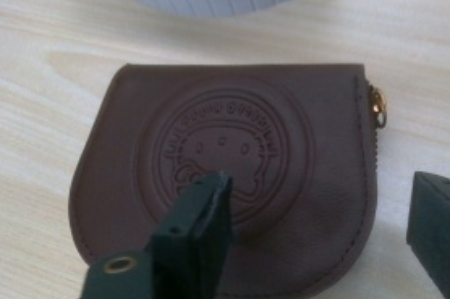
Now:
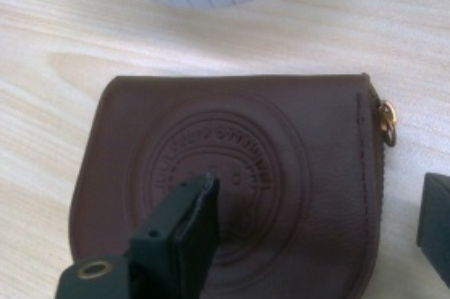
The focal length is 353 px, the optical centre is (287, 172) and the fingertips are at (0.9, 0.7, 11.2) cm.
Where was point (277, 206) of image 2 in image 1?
[282, 174]
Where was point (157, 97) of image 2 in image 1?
[165, 78]
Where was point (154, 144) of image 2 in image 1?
[165, 119]
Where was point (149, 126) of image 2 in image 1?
[156, 103]
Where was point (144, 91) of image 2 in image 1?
[152, 73]
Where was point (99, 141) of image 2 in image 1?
[107, 119]
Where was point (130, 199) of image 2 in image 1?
[134, 169]
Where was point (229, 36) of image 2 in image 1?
[227, 40]
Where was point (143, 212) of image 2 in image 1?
[151, 182]
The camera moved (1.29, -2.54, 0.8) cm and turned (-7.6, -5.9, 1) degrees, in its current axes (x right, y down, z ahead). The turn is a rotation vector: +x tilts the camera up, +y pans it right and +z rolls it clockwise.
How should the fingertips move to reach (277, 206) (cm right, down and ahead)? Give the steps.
Match in image 1: (282, 174)
Lens distortion: small
Without the rotation = (282, 174) rotated by (7.6, 5.9, -1) degrees = (318, 127)
Shift in y = 127 - 206 = -79 px
Pixels from centre = 127 - 172 = -45 px
Depth = (focal length * move down - pixels from centre * move ahead) / shift = (353 * (-2.54) - (-45) * 0.8) / (-79) = (-896.62 - (-36)) / (-79) = -860.62 / (-79) = 10.9 cm
Right of the camera = (x - centre x) * depth / focal length = (277 - 287) * 10.9 / 353 = -0.3 cm
Down from the camera = (y - centre y) * depth / focal length = (206 - 172) * 10.9 / 353 = 1.0 cm
From the fingertips = (right, down, depth) - fingertips = (-0.3, 1.0, 10.9) - (0.9, 0.7, 11.2) = (-1.2, 0.3, -0.3) cm
Is that point where the fingertips would close? yes
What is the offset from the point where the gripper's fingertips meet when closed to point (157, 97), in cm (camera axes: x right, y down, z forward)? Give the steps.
Match in image 1: (165, 78)
Lens distortion: small
Without the rotation = (165, 78) rotated by (7.6, 5.9, -1) degrees = (198, 31)
Shift in y = 31 - 97 = -66 px
Pixels from centre = 31 - 172 = -141 px
Depth = (focal length * move down - pixels from centre * move ahead) / shift = (353 * (-2.54) - (-141) * 0.8) / (-66) = (-896.62 - (-112.8)) / (-66) = -783.82 / (-66) = 11.9 cm
Right of the camera = (x - centre x) * depth / focal length = (157 - 287) * 11.9 / 353 = -4.4 cm
Down from the camera = (y - centre y) * depth / focal length = (97 - 172) * 11.9 / 353 = -2.5 cm
From the fingertips = (right, down, depth) - fingertips = (-4.4, -2.5, 11.9) - (0.9, 0.7, 11.2) = (-5.3, -3.2, 0.7) cm
Is that point where the fingertips would close? no
